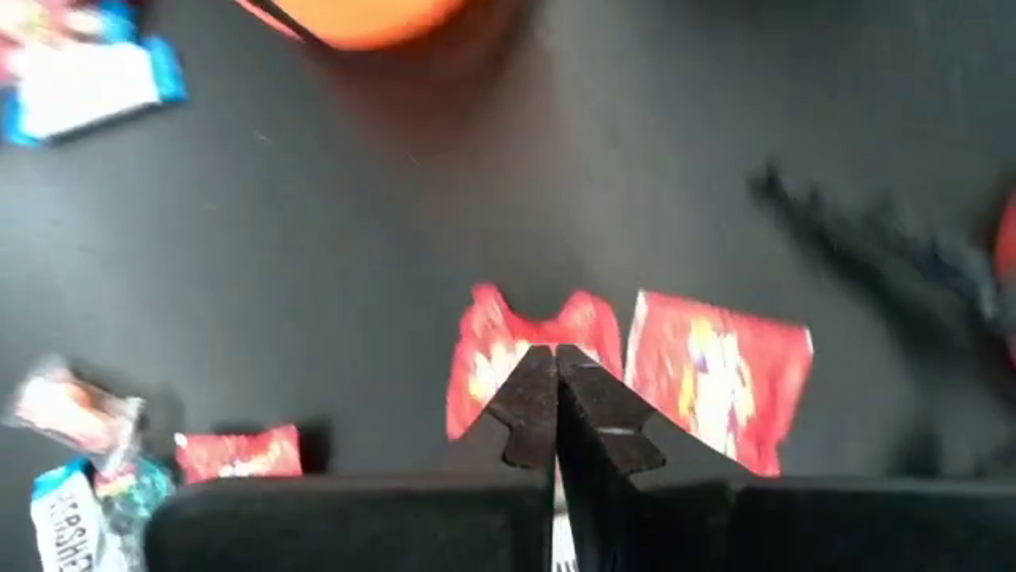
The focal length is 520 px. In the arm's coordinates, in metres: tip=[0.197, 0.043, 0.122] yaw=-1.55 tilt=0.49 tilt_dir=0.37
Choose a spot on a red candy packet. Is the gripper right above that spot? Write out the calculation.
Red candy packet: pixel (213, 455)
Where the gripper would land: (581, 352)
Offset right in the picture ≈ -0.174 m
Offset up in the picture ≈ -0.049 m
Picture right, in the arm's axes = (cos(yaw), sin(yaw)) = (cos(-1.55), sin(-1.55)) = (0.021, -1.000)
Picture up, in the arm's axes = (-sin(yaw), cos(yaw)) = (1.000, 0.021)
Move = offset right * picture right + offset up * picture up = -0.174 * (0.021, -1.000) + (-0.049) * (1.000, 0.021) = (-0.053, 0.173) m
Target = tip + move = (0.197, 0.043) + (-0.053, 0.173) = (0.144, 0.216) m
Distance to move = sqrt((-0.053)^2 + 0.173^2) = 0.181 m
Lined up (within 0.02 m)? 0.181 >= 0.02, so no
